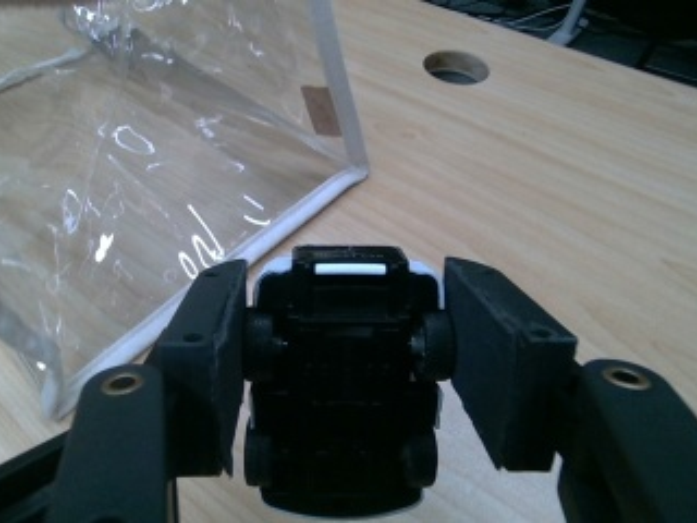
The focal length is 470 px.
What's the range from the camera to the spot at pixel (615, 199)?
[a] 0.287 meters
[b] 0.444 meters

[a]

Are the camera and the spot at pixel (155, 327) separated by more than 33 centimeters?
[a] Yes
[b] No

[b]

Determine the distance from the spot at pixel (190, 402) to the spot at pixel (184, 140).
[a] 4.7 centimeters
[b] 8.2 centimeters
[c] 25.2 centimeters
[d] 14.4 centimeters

[c]

